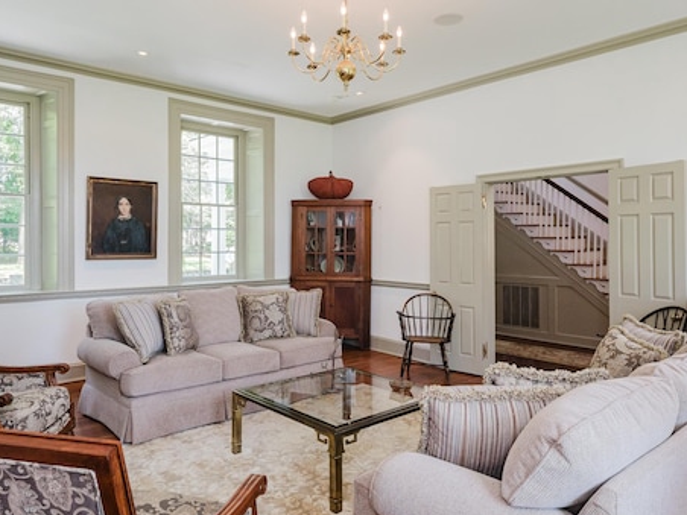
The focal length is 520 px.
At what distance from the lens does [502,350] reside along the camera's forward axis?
674cm

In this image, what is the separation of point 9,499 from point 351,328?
5512 mm

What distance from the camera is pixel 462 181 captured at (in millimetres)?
5583

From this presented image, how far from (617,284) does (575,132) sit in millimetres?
1401

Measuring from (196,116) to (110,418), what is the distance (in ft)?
11.4

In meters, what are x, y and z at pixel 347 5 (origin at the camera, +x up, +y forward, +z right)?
(1.82, 3.69, 0.03)

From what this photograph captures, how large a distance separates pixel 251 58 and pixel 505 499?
14.4 feet

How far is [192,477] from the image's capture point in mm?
3001

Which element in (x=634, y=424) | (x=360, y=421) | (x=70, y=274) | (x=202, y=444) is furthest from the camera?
(x=70, y=274)

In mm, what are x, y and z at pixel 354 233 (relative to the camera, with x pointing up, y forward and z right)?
(312, 6543, 139)

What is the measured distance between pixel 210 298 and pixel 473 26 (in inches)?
122

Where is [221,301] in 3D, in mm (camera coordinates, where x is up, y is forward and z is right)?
(-375, 4487, -1057)

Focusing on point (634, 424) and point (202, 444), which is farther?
point (202, 444)

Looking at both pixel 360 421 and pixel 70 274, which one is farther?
pixel 70 274

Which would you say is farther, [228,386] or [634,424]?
[228,386]

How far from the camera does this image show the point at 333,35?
422cm

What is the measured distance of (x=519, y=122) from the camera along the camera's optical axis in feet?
16.8

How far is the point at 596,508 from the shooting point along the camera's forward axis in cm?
129

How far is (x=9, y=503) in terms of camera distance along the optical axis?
1.03 metres

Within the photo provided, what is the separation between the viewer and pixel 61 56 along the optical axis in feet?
15.5

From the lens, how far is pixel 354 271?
6503mm

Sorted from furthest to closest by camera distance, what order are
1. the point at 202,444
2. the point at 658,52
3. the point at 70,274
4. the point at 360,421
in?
the point at 70,274 > the point at 658,52 > the point at 202,444 > the point at 360,421

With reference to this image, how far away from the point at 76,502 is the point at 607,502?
3.85 feet
